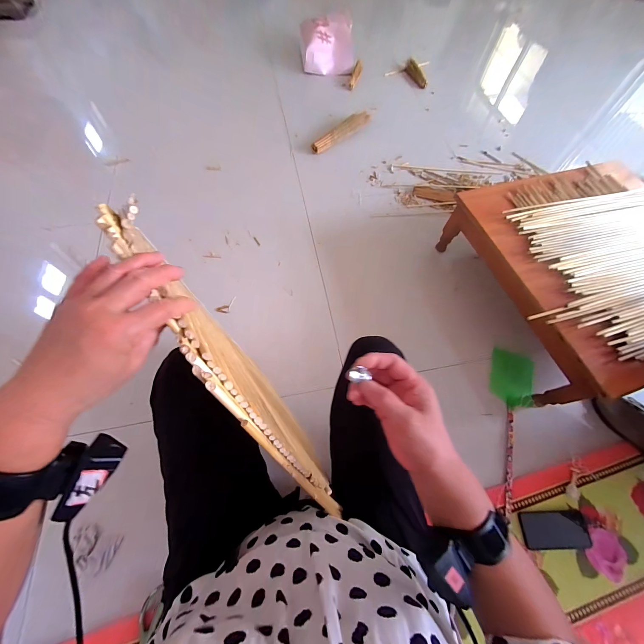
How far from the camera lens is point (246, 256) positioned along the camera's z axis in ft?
3.540

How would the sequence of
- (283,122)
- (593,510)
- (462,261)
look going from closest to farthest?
1. (593,510)
2. (462,261)
3. (283,122)

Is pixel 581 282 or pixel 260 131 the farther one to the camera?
pixel 260 131

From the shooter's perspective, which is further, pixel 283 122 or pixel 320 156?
pixel 283 122

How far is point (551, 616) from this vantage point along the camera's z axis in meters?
0.264

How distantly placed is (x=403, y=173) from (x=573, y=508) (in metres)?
1.340

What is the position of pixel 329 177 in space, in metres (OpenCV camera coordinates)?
(0.032, -0.668, 1.290)

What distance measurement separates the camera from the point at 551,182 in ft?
3.107

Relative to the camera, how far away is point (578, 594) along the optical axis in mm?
647

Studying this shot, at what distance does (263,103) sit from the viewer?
1.532 m

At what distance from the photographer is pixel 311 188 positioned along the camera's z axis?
124.9 cm

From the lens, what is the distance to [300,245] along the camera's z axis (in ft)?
3.596

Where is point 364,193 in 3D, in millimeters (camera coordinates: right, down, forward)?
(190, -571, 1244)

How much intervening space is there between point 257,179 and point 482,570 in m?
1.407

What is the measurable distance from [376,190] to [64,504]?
4.428 ft

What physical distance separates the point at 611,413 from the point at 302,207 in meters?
1.249

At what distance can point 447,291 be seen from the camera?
1148mm

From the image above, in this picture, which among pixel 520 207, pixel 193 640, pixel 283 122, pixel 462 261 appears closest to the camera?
pixel 193 640

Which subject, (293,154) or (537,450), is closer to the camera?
(537,450)

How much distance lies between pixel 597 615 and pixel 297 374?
3.120ft

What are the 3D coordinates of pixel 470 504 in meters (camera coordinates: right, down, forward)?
(0.145, 0.178, 0.271)

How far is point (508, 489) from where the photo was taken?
736mm

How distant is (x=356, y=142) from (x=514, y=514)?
156.1 centimetres
